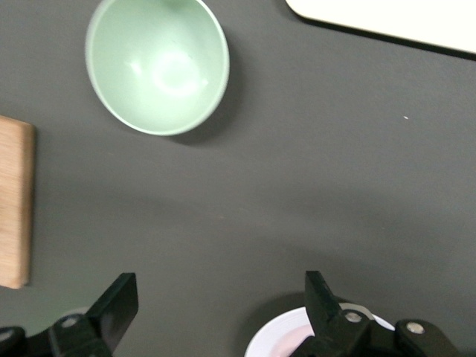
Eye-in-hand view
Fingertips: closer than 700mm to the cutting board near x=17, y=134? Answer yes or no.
Yes.
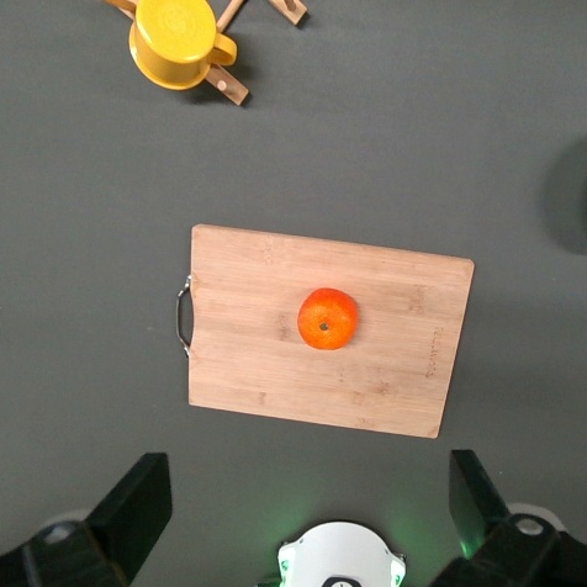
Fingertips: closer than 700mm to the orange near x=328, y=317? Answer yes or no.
Yes.
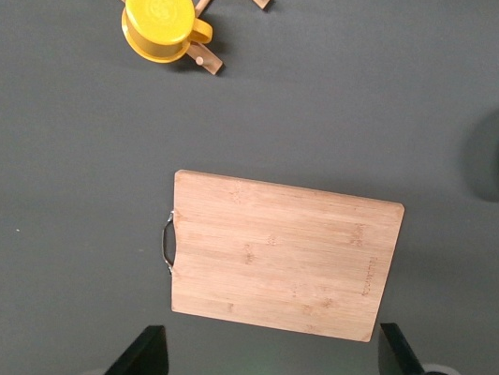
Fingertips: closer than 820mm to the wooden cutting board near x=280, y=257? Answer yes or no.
Yes.
